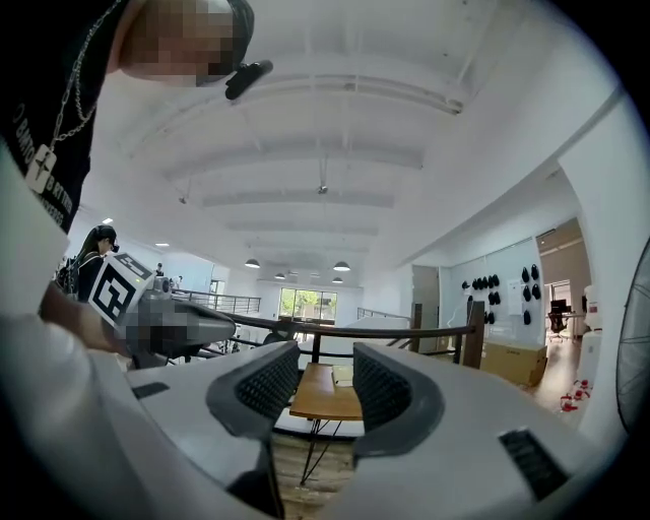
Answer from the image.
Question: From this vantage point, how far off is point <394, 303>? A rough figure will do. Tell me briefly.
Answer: Somewhere near 3.7 meters.

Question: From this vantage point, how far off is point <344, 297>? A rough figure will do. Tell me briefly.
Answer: Somewhere near 6.2 meters.

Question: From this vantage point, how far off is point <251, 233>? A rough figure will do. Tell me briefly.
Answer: Somewhere near 4.9 meters.

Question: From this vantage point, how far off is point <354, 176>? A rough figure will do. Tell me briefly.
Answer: Somewhere near 2.8 meters.

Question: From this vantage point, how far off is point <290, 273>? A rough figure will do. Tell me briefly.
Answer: Somewhere near 6.2 meters.

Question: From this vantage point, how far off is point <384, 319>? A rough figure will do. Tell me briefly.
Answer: Somewhere near 2.6 meters.

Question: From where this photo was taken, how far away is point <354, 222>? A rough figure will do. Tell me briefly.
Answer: Somewhere near 4.4 meters.

